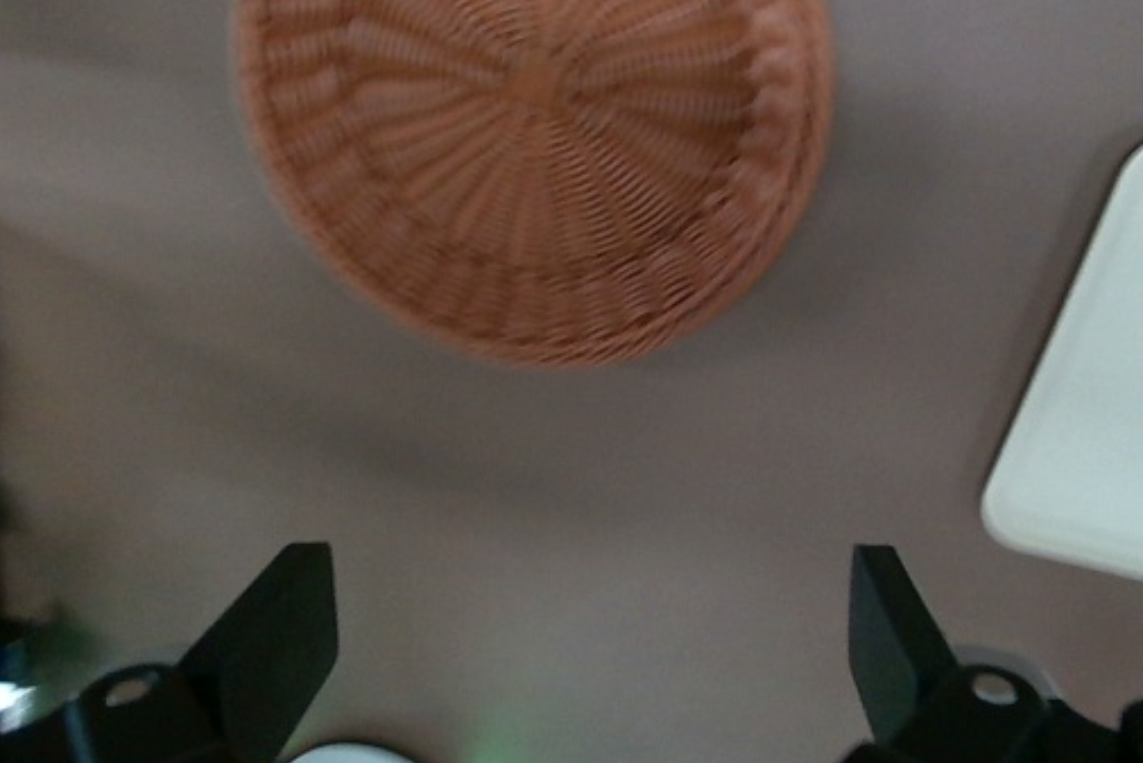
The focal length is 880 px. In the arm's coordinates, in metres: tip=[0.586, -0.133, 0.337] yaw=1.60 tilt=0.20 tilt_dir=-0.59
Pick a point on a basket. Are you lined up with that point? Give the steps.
Basket: pixel (535, 62)
Spot straight below the gripper: (709, 176)
Offset right in the image: about -0.091 m
Offset up in the image: about 0.060 m
Image right, in the arm's axes = (cos(yaw), sin(yaw)) = (cos(1.60), sin(1.60)) = (-0.029, 1.000)
Image up, in the arm's axes = (-sin(yaw), cos(yaw)) = (-1.000, -0.029)
Move = offset right * image right + offset up * image up = -0.091 * (-0.029, 1.000) + 0.060 * (-1.000, -0.029) = (-0.057, -0.093) m
Target = tip + move = (0.586, -0.133) + (-0.057, -0.093) = (0.529, -0.226) m
Distance to move = sqrt((-0.057)^2 + (-0.093)^2) = 0.109 m
Lined up (within 0.02 m)? 0.109 >= 0.02, so no
